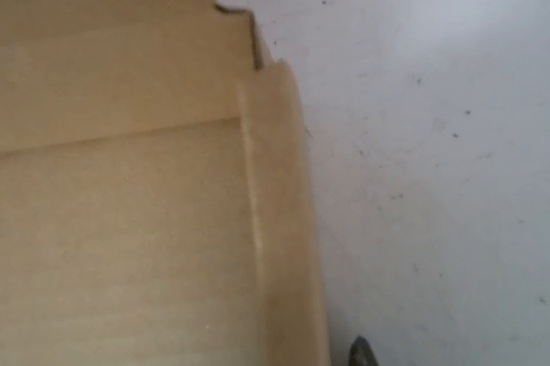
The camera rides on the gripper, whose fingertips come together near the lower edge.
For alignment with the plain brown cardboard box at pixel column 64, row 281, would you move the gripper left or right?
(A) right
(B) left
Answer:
(B)
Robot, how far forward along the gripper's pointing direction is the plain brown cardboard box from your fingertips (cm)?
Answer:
2.0 cm
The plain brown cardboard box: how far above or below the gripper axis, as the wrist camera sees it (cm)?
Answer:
Up: 0.6 cm
